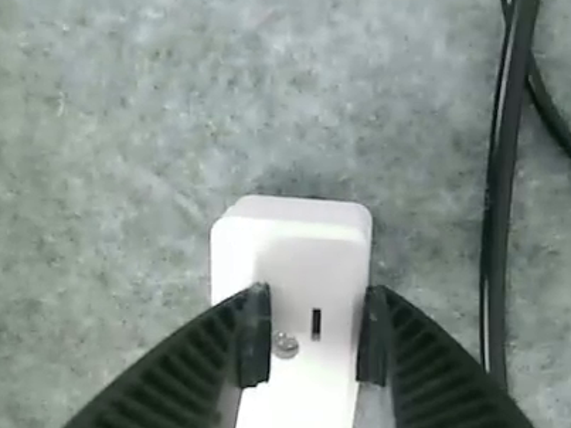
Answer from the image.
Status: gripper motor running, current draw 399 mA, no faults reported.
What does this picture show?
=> A gripper's two dark, ridged fingers are on either side of a white plastic block on a mottled grey-green surface, with black cable to the right.
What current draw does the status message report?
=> The reported current draw is 399 mA.
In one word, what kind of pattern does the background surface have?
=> Mottled
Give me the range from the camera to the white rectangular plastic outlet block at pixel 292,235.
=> 122 mm.
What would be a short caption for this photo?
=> Robot gripper at a white plastic block
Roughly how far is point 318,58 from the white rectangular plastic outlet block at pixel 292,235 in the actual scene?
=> 40 mm.
